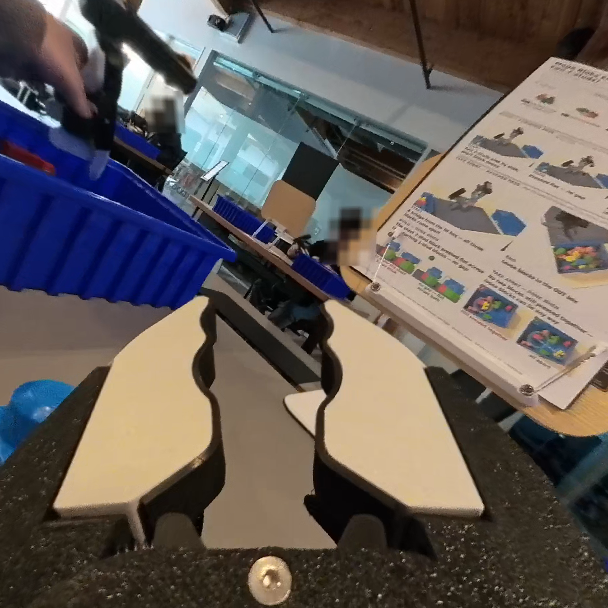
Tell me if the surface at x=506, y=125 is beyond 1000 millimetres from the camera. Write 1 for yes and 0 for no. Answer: 0
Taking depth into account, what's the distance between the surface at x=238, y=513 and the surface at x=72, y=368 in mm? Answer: Roughly 155 millimetres.
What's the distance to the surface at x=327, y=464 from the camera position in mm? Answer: Roughly 69 millimetres.
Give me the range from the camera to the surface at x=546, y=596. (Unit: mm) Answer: Roughly 51 millimetres.
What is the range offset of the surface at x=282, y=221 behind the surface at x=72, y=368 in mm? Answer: Roughly 1913 millimetres.
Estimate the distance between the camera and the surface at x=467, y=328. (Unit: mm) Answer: Roughly 434 millimetres.
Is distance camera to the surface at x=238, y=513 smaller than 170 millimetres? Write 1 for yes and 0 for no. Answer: 0
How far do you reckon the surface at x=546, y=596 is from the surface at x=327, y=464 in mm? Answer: Roughly 35 millimetres.
